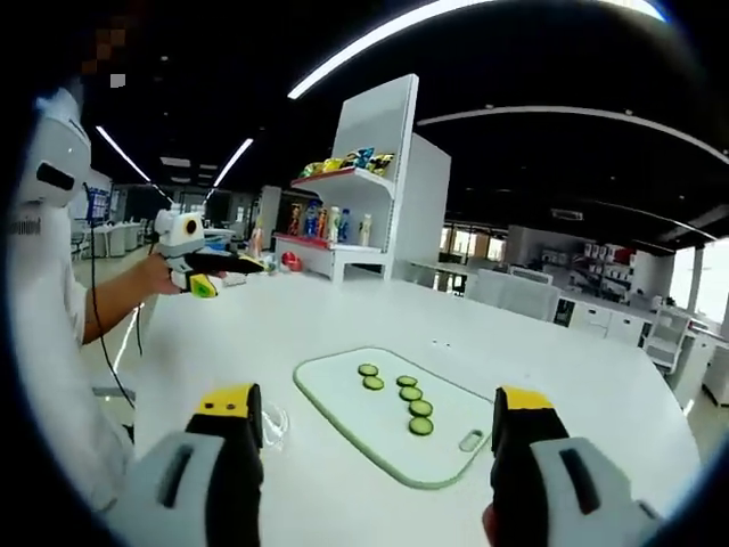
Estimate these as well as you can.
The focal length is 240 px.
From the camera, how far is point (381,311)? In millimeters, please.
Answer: 733 mm or so.
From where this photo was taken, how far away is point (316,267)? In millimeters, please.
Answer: Its depth is about 1151 mm.
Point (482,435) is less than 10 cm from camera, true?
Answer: nope
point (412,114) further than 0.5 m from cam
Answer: yep
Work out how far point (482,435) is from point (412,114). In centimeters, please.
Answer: Around 152.7 cm, point to point.
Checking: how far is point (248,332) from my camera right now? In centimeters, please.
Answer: I'd say 43.7 cm.
